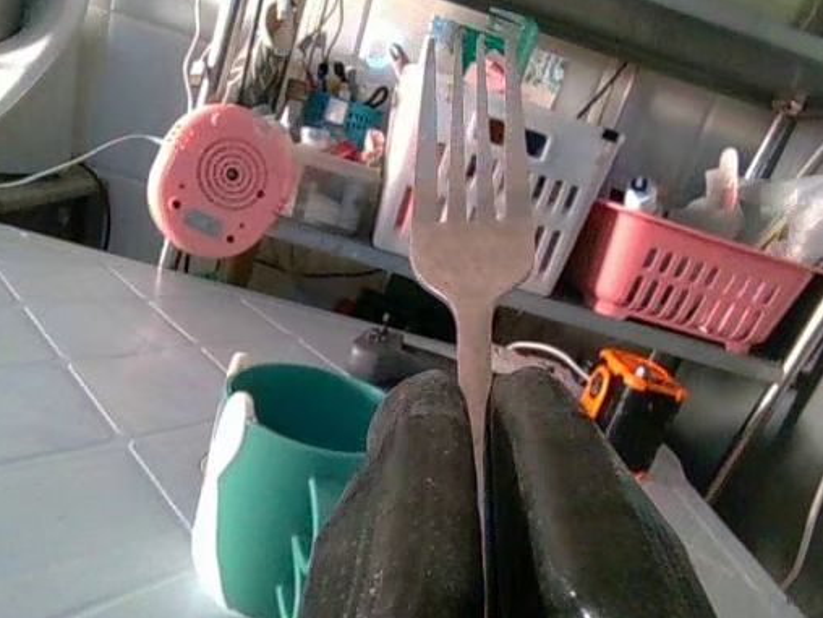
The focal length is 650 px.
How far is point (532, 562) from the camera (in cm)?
6.2
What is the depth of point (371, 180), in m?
0.72
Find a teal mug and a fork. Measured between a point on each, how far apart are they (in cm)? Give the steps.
Teal mug: pixel (281, 450), depth ≈ 23.6 cm
Fork: pixel (475, 255), depth ≈ 11.8 cm
Offset in the image plane ≈ 7.9 cm
Depth offset = 23.6 − 11.8 = 11.8 cm
Total distance = √(offset in the image plane² + depth offset²) = √(7.9² + 11.8²) = 14.2 cm
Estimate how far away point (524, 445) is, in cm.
7.2
